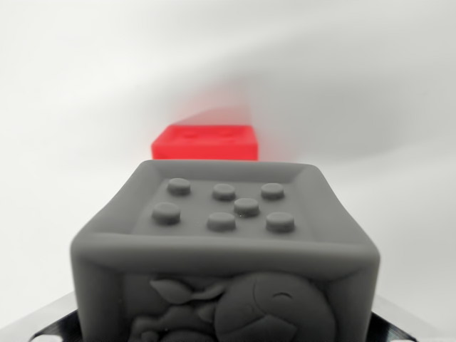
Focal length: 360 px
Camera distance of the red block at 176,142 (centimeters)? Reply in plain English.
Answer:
The z-distance from the camera to the red block at 176,142 is 19.2 cm.
